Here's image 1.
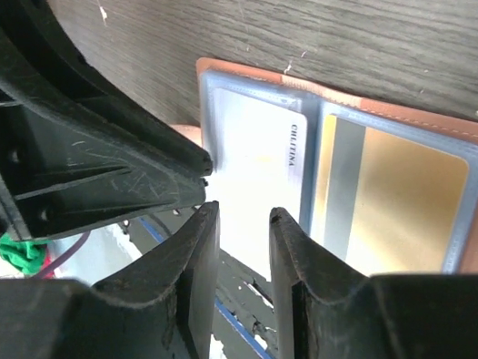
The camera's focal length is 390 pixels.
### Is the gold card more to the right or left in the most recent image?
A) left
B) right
B)

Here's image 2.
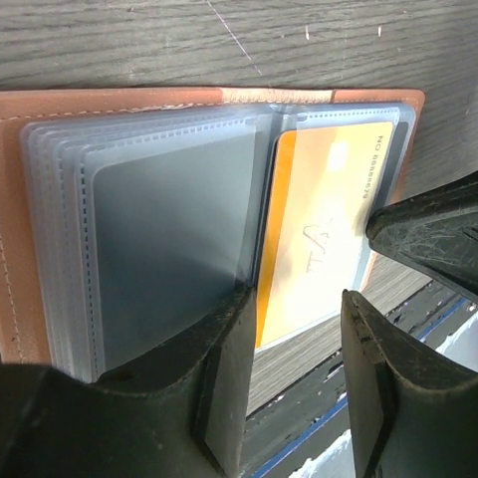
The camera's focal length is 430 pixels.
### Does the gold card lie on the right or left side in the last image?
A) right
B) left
A)

